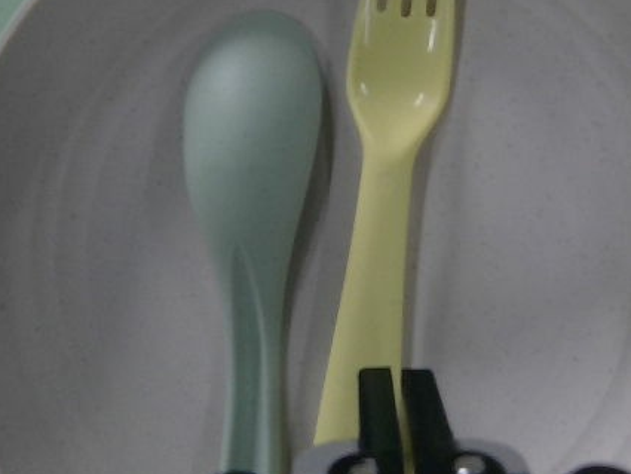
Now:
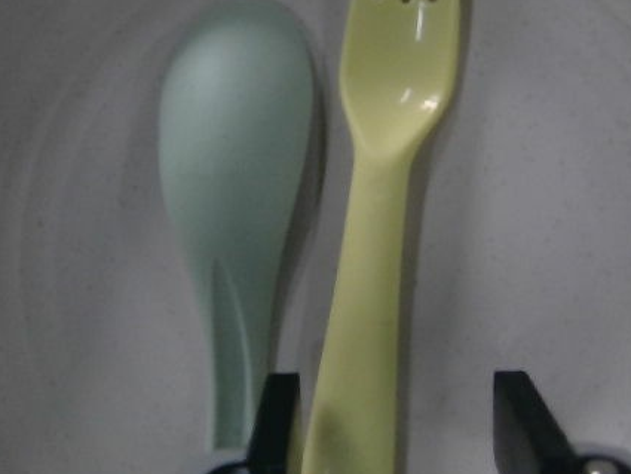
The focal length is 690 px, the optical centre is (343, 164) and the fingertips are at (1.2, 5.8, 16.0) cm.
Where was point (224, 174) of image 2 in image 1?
[244, 169]
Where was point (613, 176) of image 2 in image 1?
[589, 170]
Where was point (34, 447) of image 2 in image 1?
[68, 419]
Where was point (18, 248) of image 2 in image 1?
[54, 238]
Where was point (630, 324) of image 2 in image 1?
[604, 302]
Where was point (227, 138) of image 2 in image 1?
[246, 137]
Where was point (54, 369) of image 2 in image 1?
[86, 347]
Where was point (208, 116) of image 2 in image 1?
[229, 117]
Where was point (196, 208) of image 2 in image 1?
[218, 200]
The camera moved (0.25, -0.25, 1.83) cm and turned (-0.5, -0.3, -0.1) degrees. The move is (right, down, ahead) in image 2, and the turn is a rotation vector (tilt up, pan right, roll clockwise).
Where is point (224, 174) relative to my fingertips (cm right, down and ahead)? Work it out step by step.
Same point in image 1: (244, 169)
Lens distortion: small
Corrected for the turn = (244, 169) rotated by (0.5, 0.3, 0.1) degrees = (248, 163)
Disparity in x = 248 - 224 = 24 px
Pixels from centre = 248 - 343 = -95 px
Depth = (focal length * move right - pixels from centre * move ahead) / disparity = (690 * 0.25 - (-95) * 1.83) / 24 = (172.5 - (-173.85)) / 24 = 346.35 / 24 = 14.4 cm
Right of the camera = (x - centre x) * depth / focal length = (224 - 343) * 14.4 / 690 = -2.5 cm
Down from the camera = (y - centre y) * depth / focal length = (174 - 164) * 14.4 / 690 = 0.2 cm
Offset = (right, down, depth) - fingertips = (-2.5, 0.2, 14.4) - (1.2, 5.8, 16.0) = (-3.7, -5.6, -1.6) cm
Between the fingers? no
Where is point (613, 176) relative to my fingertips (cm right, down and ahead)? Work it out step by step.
Same point in image 1: (589, 170)
Lens distortion: small
Corrected for the turn = (589, 170) rotated by (0.5, 0.3, 0.1) degrees = (593, 164)
Disparity in x = 593 - 613 = -20 px
Pixels from centre = 593 - 343 = 250 px
Depth = (focal length * move right - pixels from centre * move ahead) / disparity = (690 * 0.25 - 250 * 1.83) / (-20) = (172.5 - 457.5) / (-20) = -285 / (-20) = 14.2 cm
Right of the camera = (x - centre x) * depth / focal length = (613 - 343) * 14.2 / 690 = 5.6 cm
Down from the camera = (y - centre y) * depth / focal length = (176 - 164) * 14.2 / 690 = 0.2 cm
Offset = (right, down, depth) - fingertips = (5.6, 0.2, 14.2) - (1.2, 5.8, 16.0) = (4.4, -5.6, -1.8) cm
Between the fingers? no
